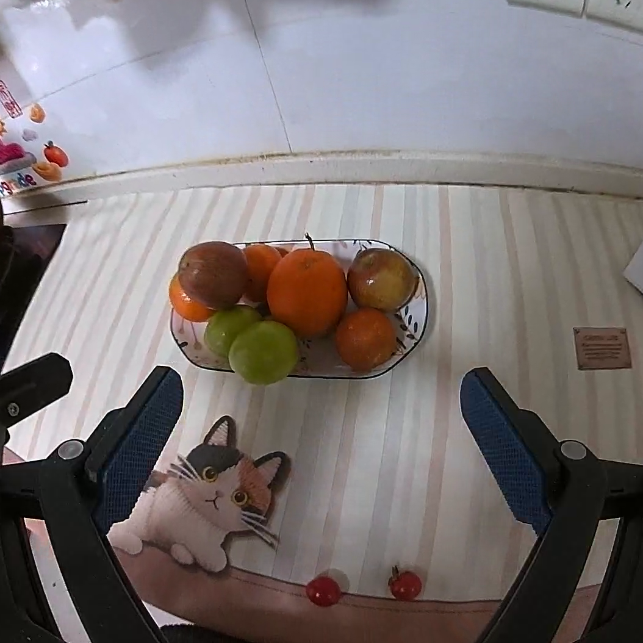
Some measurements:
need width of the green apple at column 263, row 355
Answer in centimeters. approximately 5.3 centimeters
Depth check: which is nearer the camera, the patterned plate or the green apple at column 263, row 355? the green apple
